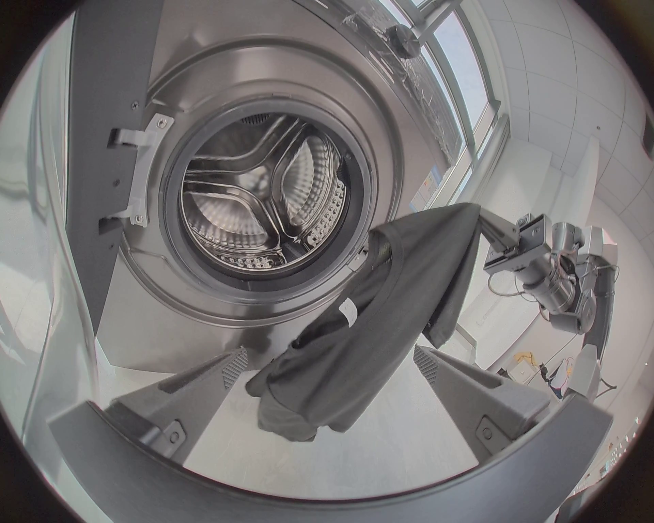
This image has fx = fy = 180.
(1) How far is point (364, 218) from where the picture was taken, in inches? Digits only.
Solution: 12.4
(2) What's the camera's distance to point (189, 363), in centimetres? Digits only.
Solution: 30.5
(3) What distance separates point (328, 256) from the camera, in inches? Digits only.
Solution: 14.5
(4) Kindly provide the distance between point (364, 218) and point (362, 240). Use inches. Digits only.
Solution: 2.1
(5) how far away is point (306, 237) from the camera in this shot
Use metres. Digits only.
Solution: 0.615
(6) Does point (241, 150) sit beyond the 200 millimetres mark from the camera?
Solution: yes
